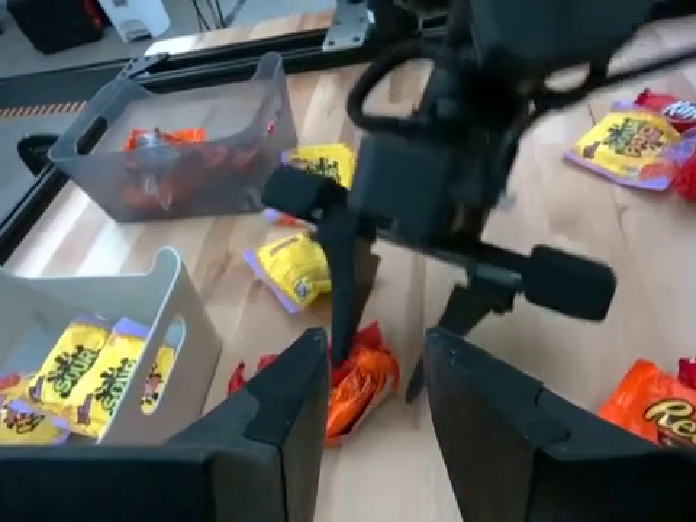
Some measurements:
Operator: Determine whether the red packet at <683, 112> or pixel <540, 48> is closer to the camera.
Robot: pixel <540, 48>
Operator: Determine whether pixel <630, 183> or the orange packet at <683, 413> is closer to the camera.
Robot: the orange packet at <683, 413>
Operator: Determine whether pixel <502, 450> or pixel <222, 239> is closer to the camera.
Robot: pixel <502, 450>
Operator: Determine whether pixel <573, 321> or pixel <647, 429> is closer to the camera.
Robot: pixel <647, 429>
